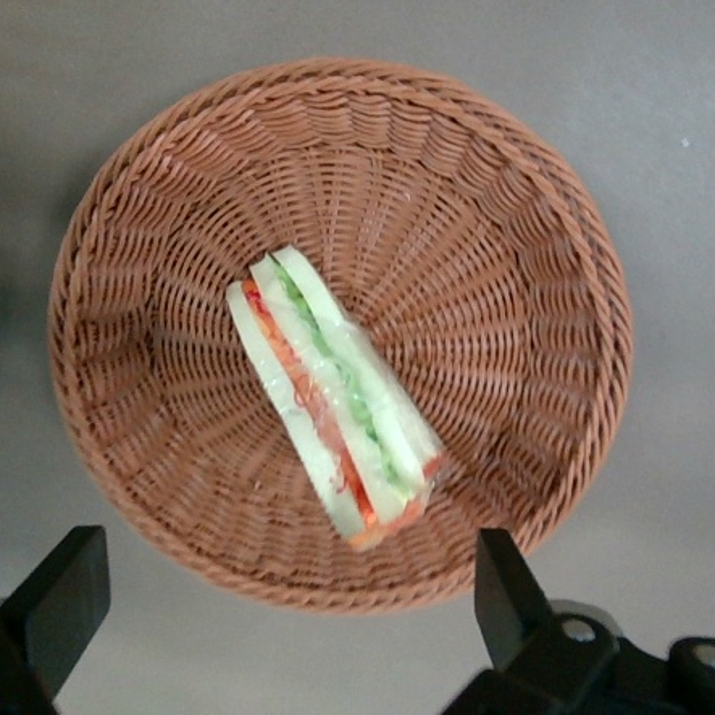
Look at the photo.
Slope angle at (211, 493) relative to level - 58°
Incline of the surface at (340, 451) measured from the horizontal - 41°
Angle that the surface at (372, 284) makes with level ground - 3°
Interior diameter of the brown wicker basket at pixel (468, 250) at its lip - 10.7in
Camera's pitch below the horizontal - 72°
